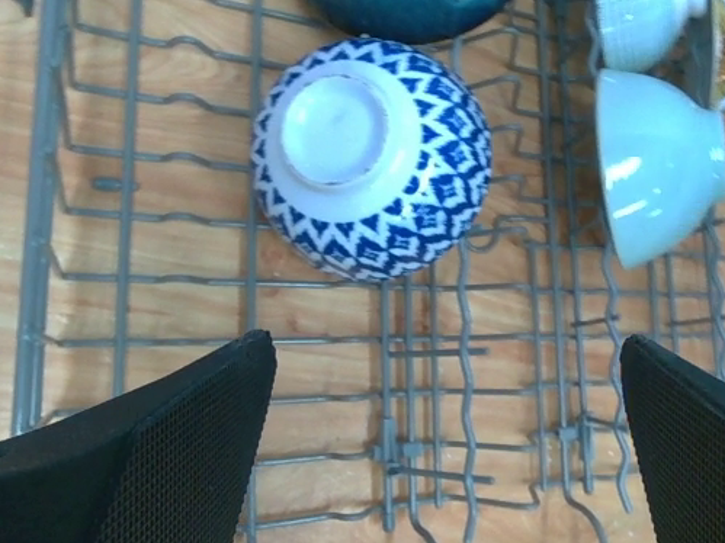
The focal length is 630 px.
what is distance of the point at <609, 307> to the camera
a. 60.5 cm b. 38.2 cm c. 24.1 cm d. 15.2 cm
b.

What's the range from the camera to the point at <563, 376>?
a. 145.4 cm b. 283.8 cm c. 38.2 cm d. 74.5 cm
c.

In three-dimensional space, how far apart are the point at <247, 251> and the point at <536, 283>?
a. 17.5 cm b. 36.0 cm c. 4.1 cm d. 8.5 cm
a.

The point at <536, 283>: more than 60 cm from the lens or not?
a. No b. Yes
a.

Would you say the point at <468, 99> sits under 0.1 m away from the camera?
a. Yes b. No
b.

